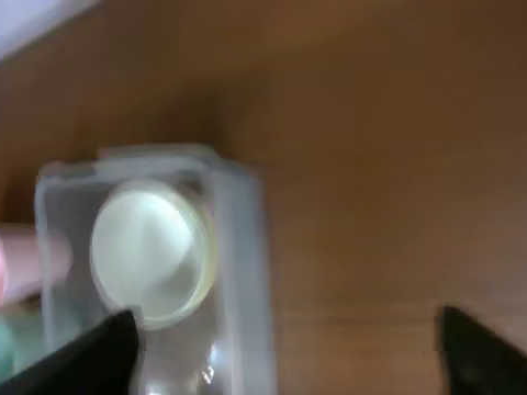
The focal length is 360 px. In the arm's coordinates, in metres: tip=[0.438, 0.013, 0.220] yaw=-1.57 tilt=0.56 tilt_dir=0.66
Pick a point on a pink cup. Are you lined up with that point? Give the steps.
Pink cup: at (2, 273)
Where the gripper would land: (376, 238)
Offset right in the picture: about -0.374 m
Offset up in the picture: about -0.050 m
Picture right, in the arm's axes = (cos(yaw), sin(yaw)) = (cos(-1.57), sin(-1.57)) = (0.001, -1.000)
Picture up, in the arm's axes = (-sin(yaw), cos(yaw)) = (1.000, 0.001)
Move = offset right * picture right + offset up * picture up = -0.374 * (0.001, -1.000) + (-0.050) * (1.000, 0.001) = (-0.050, 0.374) m
Target = tip + move = (0.438, 0.013) + (-0.050, 0.374) = (0.388, 0.387) m
Distance to move = sqrt((-0.050)^2 + 0.374^2) = 0.377 m
Lined up (within 0.02 m)? 0.377 >= 0.02, so no
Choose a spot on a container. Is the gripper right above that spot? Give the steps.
Container: at (208, 351)
Where the gripper would land: (376, 238)
Offset right in the picture: about -0.170 m
Offset up in the picture: about -0.129 m
Picture right, in the arm's axes = (cos(yaw), sin(yaw)) = (cos(-1.57), sin(-1.57)) = (0.001, -1.000)
Picture up, in the arm's axes = (-sin(yaw), cos(yaw)) = (1.000, 0.001)
Move = offset right * picture right + offset up * picture up = -0.170 * (0.001, -1.000) + (-0.129) * (1.000, 0.001) = (-0.129, 0.170) m
Target = tip + move = (0.438, 0.013) + (-0.129, 0.170) = (0.309, 0.183) m
Distance to move = sqrt((-0.129)^2 + 0.170^2) = 0.213 m
Lined up (within 0.02 m)? 0.213 >= 0.02, so no
